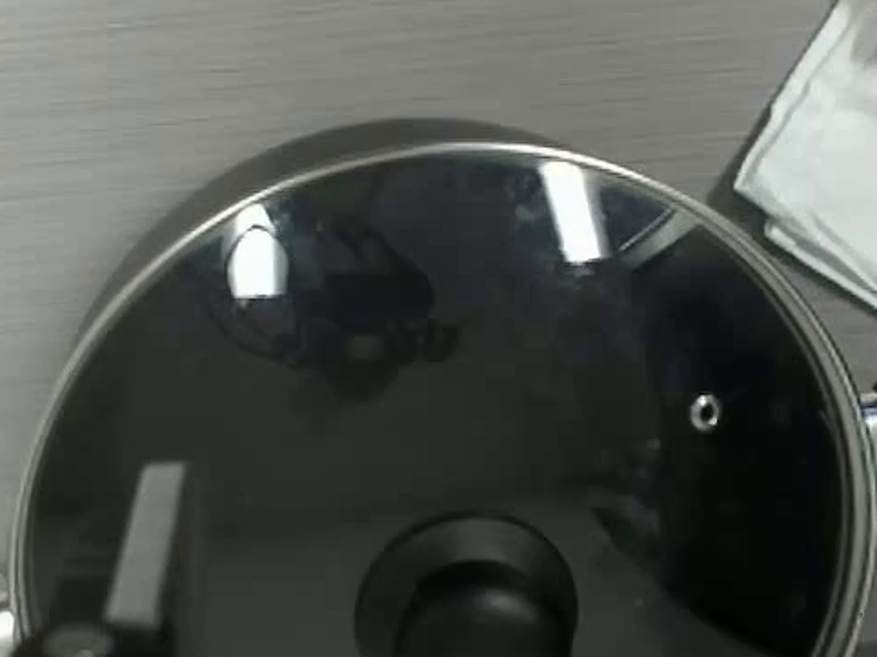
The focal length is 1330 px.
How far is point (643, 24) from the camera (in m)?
0.45
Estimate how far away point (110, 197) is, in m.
0.45
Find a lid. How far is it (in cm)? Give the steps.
Location: (477, 368)
Opposite edges: (105, 307), (857, 617)
Size in pixels = √((857 - 105)² + (617 - 307)²) = 813 px
Real size ≈ 23.2 cm
Distance = focal length × real size / size in pixels = 1330 × 23.2 / 813 = 38.0 cm
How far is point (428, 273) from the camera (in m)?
0.35
